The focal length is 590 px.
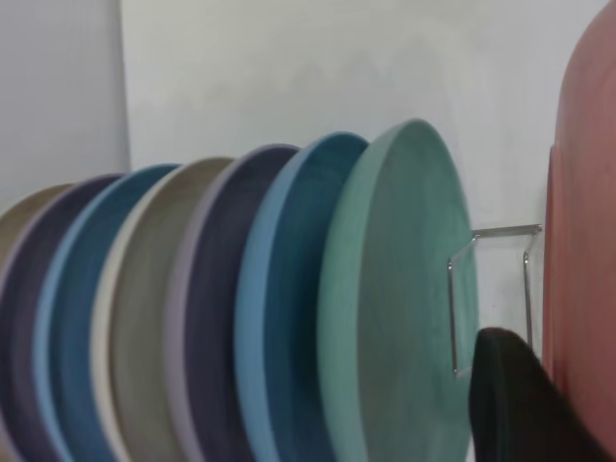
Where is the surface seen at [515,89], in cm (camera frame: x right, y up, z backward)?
(12.8, 9.6, -38.0)

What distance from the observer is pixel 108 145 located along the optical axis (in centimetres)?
51.3

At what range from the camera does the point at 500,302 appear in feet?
1.25

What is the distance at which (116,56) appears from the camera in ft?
1.68

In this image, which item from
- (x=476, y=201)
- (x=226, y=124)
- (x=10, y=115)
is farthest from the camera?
(x=10, y=115)

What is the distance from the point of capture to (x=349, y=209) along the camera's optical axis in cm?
23.6

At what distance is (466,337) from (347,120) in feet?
0.57

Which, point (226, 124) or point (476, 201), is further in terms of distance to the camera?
point (226, 124)

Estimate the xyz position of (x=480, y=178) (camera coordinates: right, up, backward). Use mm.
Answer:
(109, 39, -387)

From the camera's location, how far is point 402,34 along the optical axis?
0.41 m

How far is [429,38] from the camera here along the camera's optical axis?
0.40m

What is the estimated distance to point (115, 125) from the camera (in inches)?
20.13

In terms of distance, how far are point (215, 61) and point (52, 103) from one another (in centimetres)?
16.6

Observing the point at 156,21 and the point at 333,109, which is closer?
the point at 333,109

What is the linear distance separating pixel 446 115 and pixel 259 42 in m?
0.16

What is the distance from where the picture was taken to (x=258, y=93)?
45.6cm

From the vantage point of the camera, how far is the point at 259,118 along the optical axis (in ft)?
1.49

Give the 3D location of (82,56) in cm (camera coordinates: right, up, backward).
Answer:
(-20.5, 16.1, -52.5)

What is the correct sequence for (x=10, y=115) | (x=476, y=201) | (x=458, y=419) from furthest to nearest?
(x=10, y=115), (x=476, y=201), (x=458, y=419)

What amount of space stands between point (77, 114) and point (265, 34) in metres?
0.19

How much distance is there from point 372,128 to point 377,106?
0.02 m

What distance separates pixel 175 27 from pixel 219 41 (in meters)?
0.05
